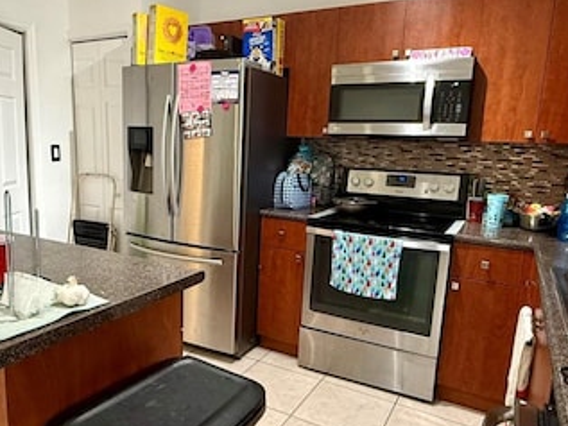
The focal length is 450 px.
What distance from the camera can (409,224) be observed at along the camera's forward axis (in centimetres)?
261

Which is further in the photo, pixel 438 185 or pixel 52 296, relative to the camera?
pixel 438 185

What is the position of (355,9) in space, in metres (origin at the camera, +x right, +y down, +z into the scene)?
(0.40, -1.17, 2.69)

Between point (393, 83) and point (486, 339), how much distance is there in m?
1.41

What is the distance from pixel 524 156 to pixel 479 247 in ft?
2.49

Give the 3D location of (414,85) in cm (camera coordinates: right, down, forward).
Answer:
(68, -68, 248)

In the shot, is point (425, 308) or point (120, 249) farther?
point (120, 249)

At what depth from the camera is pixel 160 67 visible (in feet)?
8.73

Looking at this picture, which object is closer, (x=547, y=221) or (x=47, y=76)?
(x=547, y=221)

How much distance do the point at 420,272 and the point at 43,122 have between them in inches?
107

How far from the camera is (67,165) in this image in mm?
3286

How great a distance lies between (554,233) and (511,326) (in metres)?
0.56

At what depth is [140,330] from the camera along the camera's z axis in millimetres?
1255

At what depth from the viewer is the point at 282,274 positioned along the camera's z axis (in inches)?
109

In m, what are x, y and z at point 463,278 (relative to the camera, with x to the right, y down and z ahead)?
(0.87, 0.33, 2.32)

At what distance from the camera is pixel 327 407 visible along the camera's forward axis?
7.71 ft

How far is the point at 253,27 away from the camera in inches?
112

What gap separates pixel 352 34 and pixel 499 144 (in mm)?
1053

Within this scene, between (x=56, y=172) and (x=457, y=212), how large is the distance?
9.13 ft

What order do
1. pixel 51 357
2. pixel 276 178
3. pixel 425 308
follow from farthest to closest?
pixel 276 178, pixel 425 308, pixel 51 357

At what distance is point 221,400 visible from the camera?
1085 mm

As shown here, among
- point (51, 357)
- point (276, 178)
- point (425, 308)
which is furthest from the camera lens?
point (276, 178)

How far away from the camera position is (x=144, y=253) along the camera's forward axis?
2.92 metres
